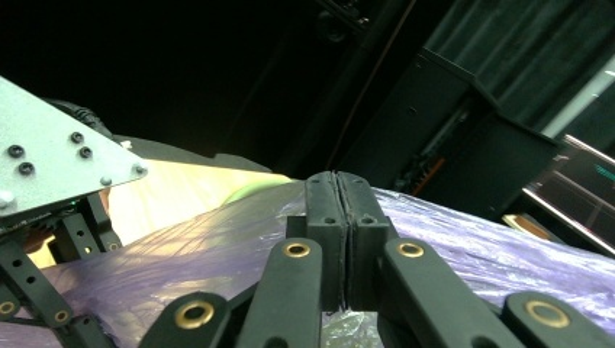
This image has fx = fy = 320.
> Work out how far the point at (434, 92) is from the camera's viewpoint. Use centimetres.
154.5 cm
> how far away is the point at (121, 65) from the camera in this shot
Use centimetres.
108.6 cm
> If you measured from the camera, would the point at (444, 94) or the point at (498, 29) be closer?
The point at (444, 94)
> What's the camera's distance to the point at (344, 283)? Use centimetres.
8.3 cm
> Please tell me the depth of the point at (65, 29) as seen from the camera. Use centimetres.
95.1 cm
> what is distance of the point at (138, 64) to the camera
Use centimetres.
110.9 cm
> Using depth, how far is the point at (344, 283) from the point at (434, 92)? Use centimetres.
164.4 cm
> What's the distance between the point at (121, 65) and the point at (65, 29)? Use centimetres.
17.3 cm
